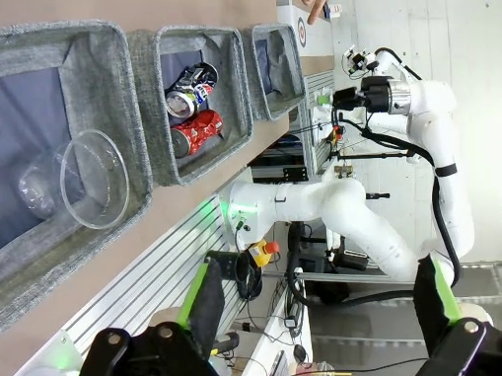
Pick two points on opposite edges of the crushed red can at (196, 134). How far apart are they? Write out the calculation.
Real size ≈ 4.7 cm
Opposite edges: (188, 120), (202, 144)
Size in pixels = sqrt((202 - 188)^2 + (144 - 120)^2) = 28 px
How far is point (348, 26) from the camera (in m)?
3.605
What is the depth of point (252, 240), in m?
1.093
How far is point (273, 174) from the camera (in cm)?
226.1
